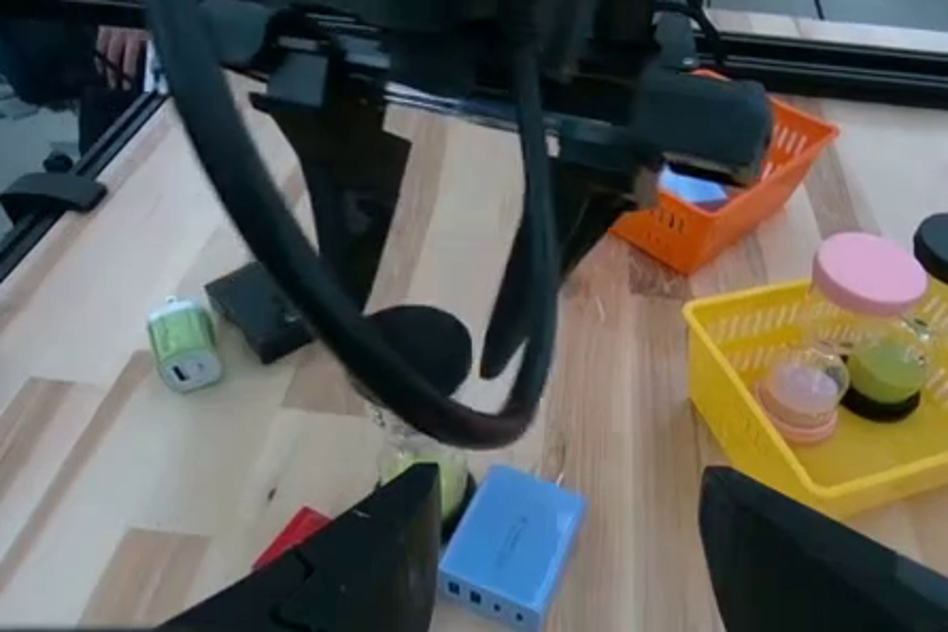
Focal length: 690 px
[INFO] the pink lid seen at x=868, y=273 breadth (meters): 0.042
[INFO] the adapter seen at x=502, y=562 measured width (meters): 0.044
